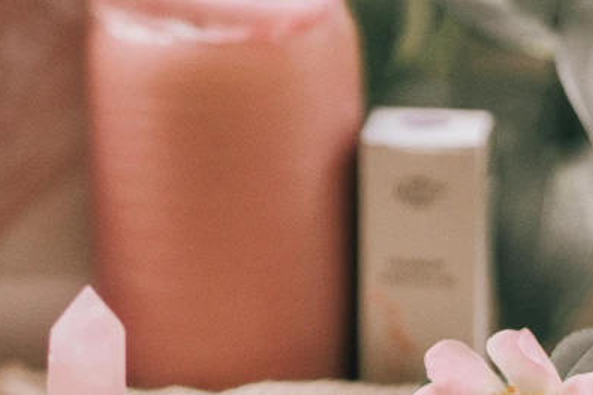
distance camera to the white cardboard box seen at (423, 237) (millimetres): 637
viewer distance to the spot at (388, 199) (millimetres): 637
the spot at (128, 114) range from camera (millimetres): 641
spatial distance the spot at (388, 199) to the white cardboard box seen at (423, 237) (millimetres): 17
